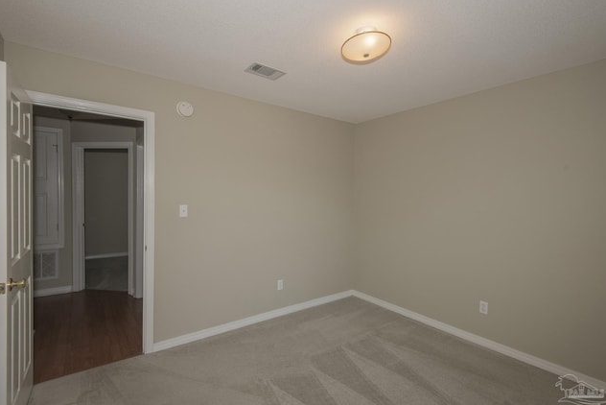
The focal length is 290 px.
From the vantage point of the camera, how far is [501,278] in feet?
9.07

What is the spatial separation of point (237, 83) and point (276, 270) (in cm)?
209

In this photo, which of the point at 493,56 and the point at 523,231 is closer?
the point at 493,56

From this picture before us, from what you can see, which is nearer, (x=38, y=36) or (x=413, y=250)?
(x=38, y=36)

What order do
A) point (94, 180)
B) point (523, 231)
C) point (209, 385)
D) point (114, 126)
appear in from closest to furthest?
1. point (209, 385)
2. point (523, 231)
3. point (114, 126)
4. point (94, 180)

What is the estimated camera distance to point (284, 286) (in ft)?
11.8

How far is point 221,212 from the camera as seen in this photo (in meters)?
3.08

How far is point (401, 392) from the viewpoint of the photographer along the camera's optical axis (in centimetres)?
218

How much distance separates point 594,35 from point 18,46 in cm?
393

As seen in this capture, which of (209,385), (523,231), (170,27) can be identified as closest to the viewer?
(170,27)

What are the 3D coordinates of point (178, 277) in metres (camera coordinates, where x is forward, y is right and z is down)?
(2.83, -1.19, 0.72)

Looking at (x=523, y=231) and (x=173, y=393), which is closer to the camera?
(x=173, y=393)

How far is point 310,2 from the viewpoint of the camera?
161cm

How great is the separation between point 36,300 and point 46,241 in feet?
2.62

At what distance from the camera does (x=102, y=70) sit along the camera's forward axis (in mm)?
2428

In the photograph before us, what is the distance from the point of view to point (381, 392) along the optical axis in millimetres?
2177

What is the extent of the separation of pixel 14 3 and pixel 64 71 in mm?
656

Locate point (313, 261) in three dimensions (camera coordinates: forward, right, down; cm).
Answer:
(387, 13, 78)

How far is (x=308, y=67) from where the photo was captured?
243cm

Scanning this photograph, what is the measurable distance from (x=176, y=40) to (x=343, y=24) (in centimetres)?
114

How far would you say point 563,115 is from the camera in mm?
2398

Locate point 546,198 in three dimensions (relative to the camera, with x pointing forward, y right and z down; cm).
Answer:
(249, 207, -4)

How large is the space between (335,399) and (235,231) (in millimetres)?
1817
